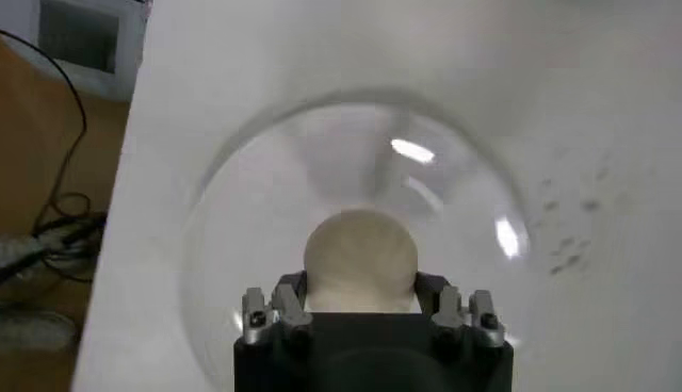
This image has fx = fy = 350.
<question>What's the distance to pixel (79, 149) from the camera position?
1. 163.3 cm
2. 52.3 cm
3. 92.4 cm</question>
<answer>3</answer>
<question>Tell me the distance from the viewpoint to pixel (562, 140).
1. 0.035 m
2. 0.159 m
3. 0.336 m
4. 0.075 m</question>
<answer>3</answer>
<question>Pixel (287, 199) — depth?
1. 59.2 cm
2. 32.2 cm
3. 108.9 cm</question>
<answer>2</answer>
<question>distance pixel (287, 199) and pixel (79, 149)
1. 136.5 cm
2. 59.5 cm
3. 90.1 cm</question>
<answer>3</answer>
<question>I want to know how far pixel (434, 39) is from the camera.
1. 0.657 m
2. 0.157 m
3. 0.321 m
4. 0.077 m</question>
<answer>3</answer>
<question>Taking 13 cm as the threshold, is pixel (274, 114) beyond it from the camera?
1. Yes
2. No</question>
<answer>1</answer>
